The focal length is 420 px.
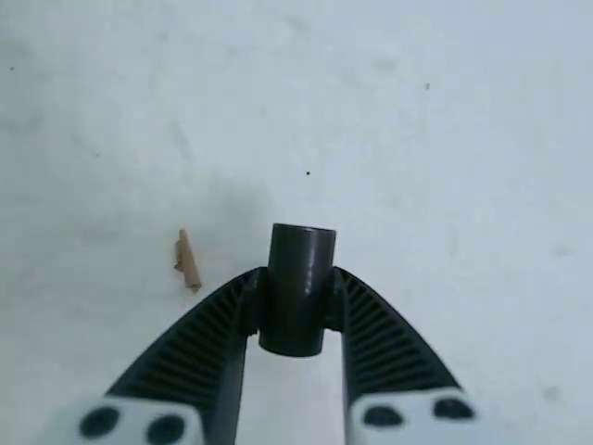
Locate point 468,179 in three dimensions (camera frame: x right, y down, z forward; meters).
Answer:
(0.058, -0.016, 0.151)

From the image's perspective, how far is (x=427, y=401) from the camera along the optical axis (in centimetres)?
7.7

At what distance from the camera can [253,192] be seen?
5.78 inches

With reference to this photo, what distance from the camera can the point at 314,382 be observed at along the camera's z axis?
0.155m

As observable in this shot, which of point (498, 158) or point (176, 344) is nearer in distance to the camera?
point (176, 344)

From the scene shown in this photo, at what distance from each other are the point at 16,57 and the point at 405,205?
0.466 ft

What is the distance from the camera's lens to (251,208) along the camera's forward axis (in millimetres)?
147

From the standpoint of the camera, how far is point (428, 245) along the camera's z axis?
15.3 cm

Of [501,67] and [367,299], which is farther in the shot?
[501,67]

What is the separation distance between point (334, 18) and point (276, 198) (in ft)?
0.213

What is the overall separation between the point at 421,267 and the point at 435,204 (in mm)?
24

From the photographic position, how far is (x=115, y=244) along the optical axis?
0.146 meters

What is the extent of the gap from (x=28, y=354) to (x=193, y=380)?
98 mm

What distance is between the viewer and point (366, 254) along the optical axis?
152 mm

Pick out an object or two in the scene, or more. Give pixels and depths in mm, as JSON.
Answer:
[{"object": "dark sleeve", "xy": [301, 264], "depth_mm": 115}, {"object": "small brown scrap", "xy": [187, 262], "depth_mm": 146}]

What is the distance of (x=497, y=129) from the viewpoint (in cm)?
15.0

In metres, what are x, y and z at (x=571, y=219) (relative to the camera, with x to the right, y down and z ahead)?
(0.098, -0.001, 0.155)
